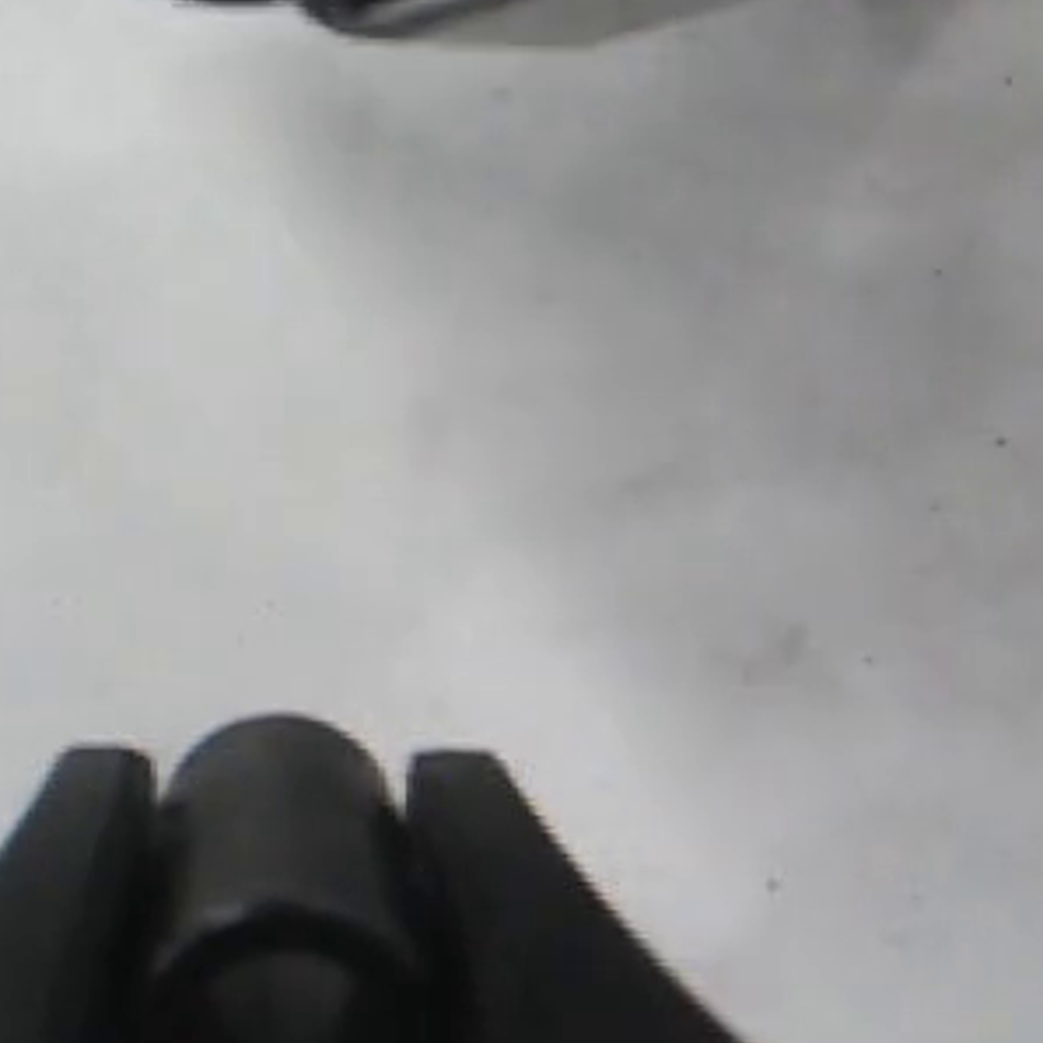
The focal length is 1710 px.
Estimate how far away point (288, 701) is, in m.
0.199
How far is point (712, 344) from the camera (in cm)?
20.3
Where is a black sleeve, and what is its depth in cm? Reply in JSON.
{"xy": [274, 957], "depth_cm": 9.3}
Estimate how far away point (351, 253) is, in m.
0.220
